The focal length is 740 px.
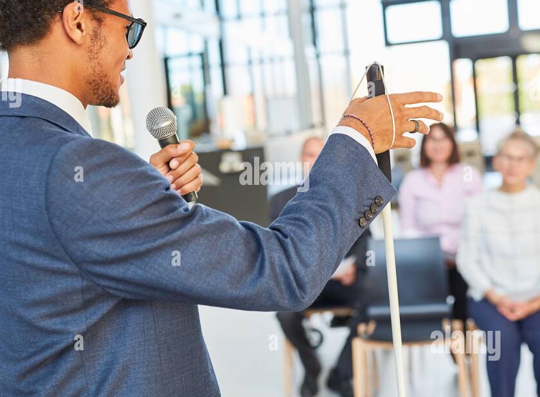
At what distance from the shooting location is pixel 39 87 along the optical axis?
3.44 feet

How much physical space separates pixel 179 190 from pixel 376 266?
2952 mm

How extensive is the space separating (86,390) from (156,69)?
217 inches

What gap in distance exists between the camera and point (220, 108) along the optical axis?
33.7 feet

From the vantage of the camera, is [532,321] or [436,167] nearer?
[532,321]

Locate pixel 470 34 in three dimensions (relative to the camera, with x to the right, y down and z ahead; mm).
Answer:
(4101, -3352, 15202)

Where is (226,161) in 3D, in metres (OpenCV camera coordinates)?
(-0.51, -0.43, 8.75)

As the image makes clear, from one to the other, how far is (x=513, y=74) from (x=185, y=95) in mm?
6574

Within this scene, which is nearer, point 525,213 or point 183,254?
point 183,254

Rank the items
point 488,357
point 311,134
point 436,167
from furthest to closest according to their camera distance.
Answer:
point 311,134, point 436,167, point 488,357

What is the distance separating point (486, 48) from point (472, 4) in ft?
3.24

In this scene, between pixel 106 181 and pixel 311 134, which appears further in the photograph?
pixel 311 134

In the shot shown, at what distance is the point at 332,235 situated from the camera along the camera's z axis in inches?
38.5

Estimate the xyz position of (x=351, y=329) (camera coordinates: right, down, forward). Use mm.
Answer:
(453, 725, 4124)

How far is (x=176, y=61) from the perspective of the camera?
570 inches

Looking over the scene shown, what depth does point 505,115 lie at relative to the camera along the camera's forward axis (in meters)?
14.7

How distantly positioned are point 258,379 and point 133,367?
364 cm

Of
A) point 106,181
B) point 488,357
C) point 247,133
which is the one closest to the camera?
point 106,181

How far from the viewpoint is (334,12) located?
806 inches

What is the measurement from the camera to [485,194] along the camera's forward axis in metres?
3.85

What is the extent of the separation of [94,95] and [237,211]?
7.66 m

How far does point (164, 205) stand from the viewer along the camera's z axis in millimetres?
941

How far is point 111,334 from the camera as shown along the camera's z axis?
40.5 inches
